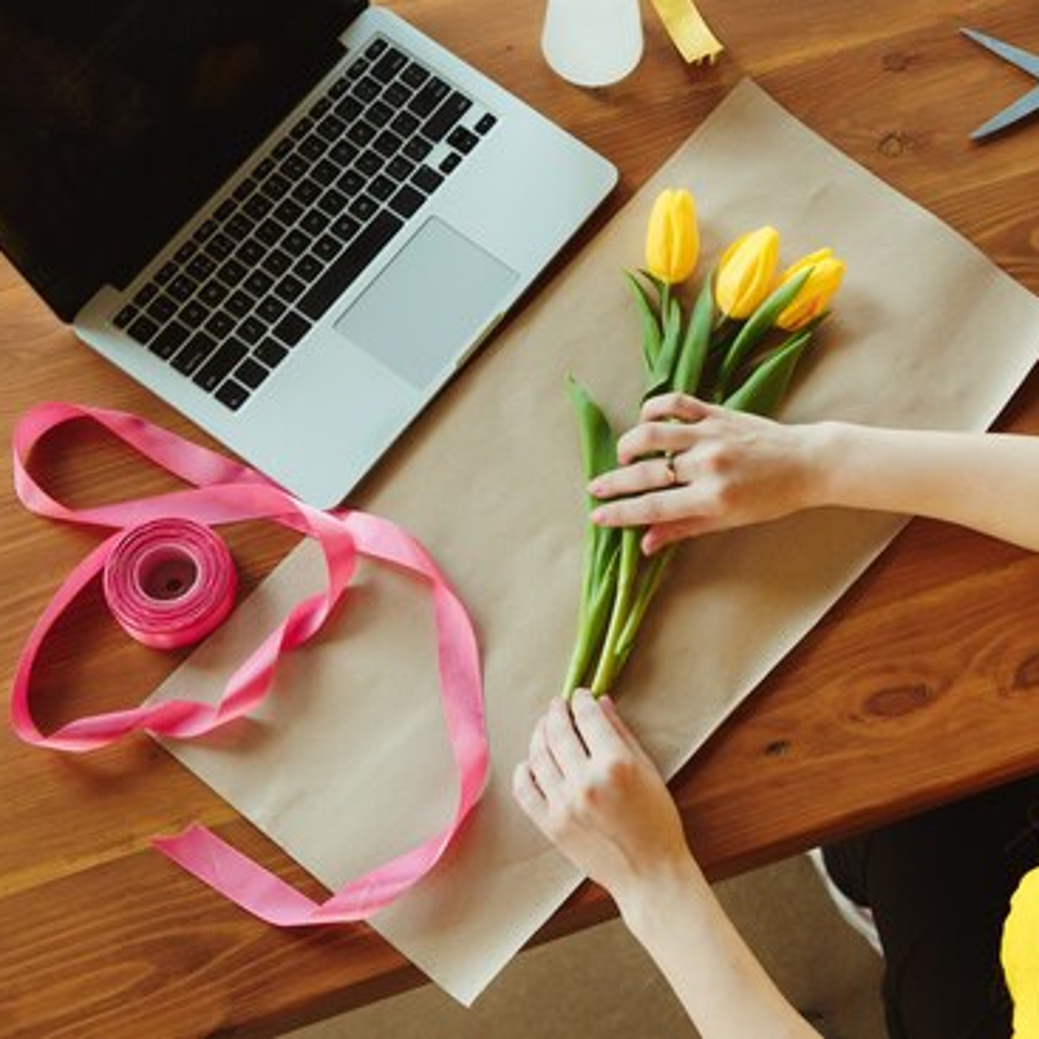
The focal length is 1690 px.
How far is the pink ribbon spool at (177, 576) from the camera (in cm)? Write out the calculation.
Opposite edges: (101, 584), (238, 584)
Physical span ≈ 7.7 cm
Span in pixels = 238 - 101 = 137 px
Depth = focal length * physical span / span in pixels = 1690 * 7.7 / 137 = 95.0 cm
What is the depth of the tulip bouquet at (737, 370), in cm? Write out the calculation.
Opposite edges: (760, 227), (563, 692)
Physical span ≈ 30.8 cm
Span in pixels = sqrt((760 - 563)^2 + (692 - 227)^2) = 505 px
Depth = focal length * physical span / span in pixels = 1690 * 30.8 / 505 = 103.1 cm
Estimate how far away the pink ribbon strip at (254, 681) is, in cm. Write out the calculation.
Opposite edges: (248, 466), (251, 915)
Physical span ≈ 25.4 cm
Span in pixels = sqrt((251 - 248)^2 + (915 - 466)^2) = 449 px
Depth = focal length * physical span / span in pixels = 1690 * 25.4 / 449 = 95.6 cm
